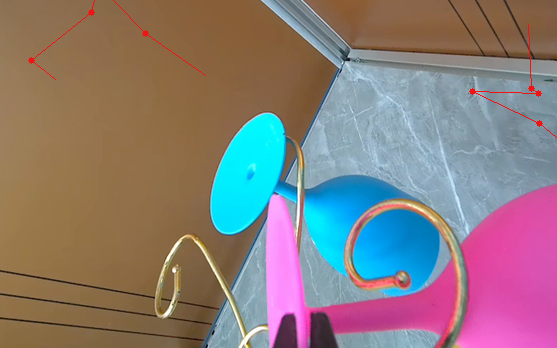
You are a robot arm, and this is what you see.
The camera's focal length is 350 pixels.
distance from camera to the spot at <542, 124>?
0.403m
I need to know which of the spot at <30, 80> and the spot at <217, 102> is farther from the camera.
the spot at <217, 102>
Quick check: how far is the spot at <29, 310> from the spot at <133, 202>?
0.228m
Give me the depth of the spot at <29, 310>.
0.655m
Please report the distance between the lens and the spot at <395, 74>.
0.614m
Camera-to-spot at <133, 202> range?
0.678m
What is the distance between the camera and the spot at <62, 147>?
0.595m
